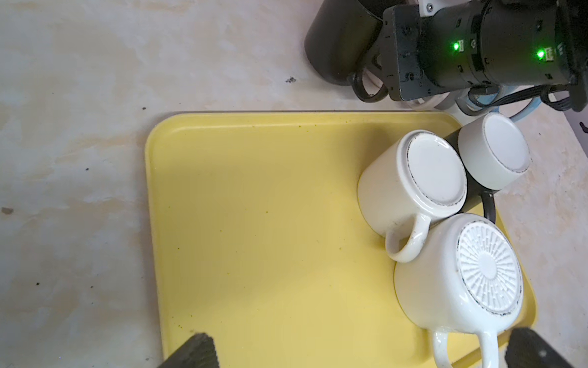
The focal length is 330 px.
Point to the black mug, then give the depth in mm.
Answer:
[343, 29], 317 mm

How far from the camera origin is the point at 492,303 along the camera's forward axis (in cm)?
24.5

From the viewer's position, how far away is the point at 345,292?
0.307m

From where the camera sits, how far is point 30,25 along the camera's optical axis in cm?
31.5

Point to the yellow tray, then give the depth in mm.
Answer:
(239,240), 296 mm

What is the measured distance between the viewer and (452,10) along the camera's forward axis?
214 millimetres

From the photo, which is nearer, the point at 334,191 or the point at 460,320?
the point at 460,320

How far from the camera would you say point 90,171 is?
0.287 m

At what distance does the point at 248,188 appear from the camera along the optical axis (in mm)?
315

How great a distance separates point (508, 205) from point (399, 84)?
30.2 centimetres

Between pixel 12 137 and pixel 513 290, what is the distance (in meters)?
0.400

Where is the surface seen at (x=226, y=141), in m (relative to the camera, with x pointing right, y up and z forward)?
(-0.059, 0.038, 0.325)

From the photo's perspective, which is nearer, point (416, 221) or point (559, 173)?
point (416, 221)

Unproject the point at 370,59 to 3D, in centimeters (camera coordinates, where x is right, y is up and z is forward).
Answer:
(7.8, 11.8, 32.4)

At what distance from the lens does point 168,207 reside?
11.41 inches

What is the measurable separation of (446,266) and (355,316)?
0.316 ft

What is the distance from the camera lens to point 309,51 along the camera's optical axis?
374 millimetres

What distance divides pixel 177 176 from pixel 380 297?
0.208 metres

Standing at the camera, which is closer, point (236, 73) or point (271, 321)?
point (271, 321)
